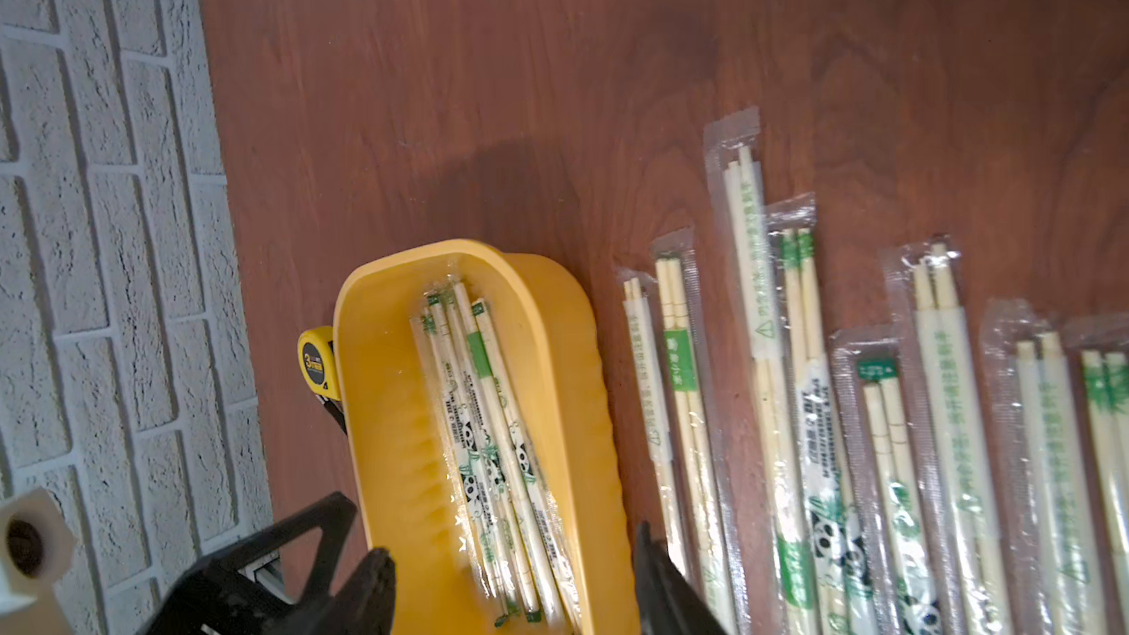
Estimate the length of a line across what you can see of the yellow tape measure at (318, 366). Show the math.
Real span ≈ 5.6 cm
Edge pixels: (313, 328), (322, 397)
Span in pixels = √((322 − 313)² + (397 − 328)²) = 70 px
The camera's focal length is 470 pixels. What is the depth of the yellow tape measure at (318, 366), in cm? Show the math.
Distance = focal length × real span ÷ span in pixels = 470 × 5.6 ÷ 70 = 37.6 cm
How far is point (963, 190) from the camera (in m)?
0.153
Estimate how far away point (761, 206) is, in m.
0.189
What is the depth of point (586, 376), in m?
0.225
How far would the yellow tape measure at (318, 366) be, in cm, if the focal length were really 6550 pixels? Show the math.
Distance = focal length × real span ÷ span in pixels = 6550 × 5.6 ÷ 70 = 524.0 cm
